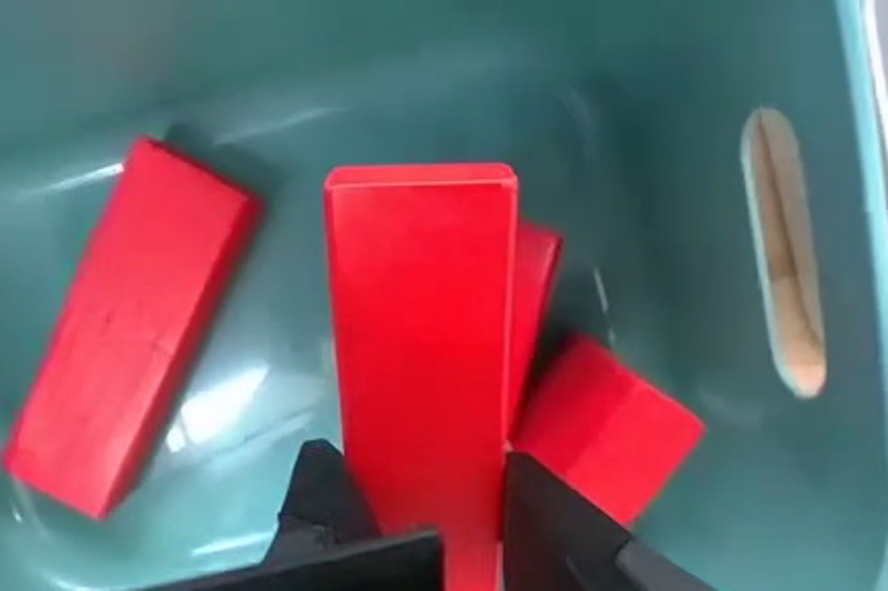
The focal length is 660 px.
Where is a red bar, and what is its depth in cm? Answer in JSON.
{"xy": [161, 255], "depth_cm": 14.9}
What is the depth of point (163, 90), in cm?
14.4
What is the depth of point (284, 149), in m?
0.158
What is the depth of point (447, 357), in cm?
9.0
